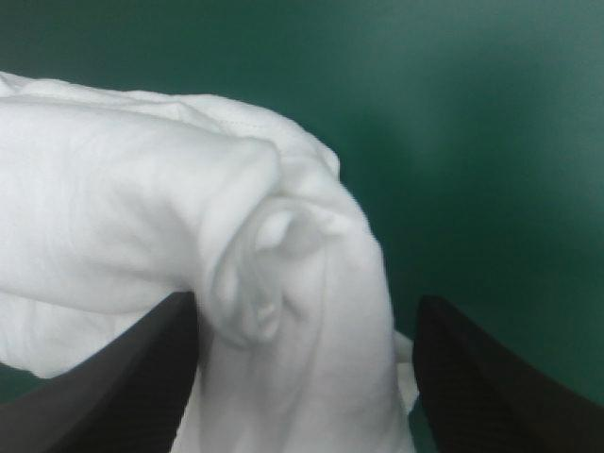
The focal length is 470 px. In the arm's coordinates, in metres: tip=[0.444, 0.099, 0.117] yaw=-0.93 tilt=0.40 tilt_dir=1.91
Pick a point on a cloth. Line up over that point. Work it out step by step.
Cloth: at (142, 195)
Spot straight below the gripper: (306, 327)
Offset right in the picture ≈ -0.035 m
Offset up in the picture ≈ 0.035 m
Picture right, in the arm's axes = (cos(yaw), sin(yaw)) = (cos(-0.93), sin(-0.93)) = (0.598, -0.802)
Picture up, in the arm's axes = (-sin(yaw), cos(yaw)) = (0.802, 0.598)
Move = offset right × picture right + offset up × picture up = -0.035 × (0.598, -0.802) + 0.035 × (0.802, 0.598) = (0.007, 0.049) m
Target = tip + move = (0.444, 0.099) + (0.007, 0.049) = (0.451, 0.148) m
Length of the move = √(0.007² + 0.049²) = 0.049 m
Lined up before the move (within 0.02 m)? 0.049 ≥ 0.02, so no
